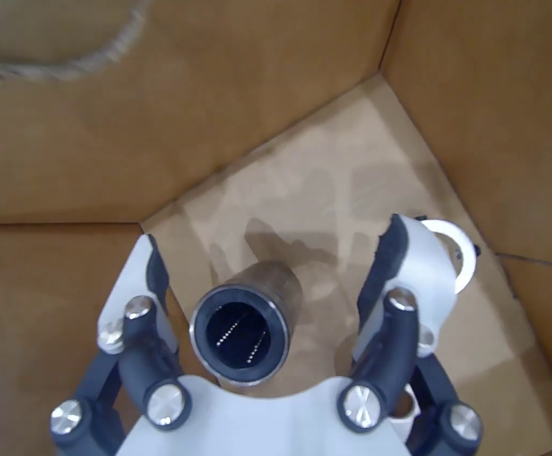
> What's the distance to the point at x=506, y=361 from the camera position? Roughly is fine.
16 cm.
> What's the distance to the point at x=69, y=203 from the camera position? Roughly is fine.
13 cm.
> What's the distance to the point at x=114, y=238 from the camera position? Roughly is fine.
18 cm.
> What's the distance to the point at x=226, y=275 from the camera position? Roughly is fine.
20 cm.
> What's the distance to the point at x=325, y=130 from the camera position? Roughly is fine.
18 cm.
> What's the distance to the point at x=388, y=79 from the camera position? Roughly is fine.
17 cm.
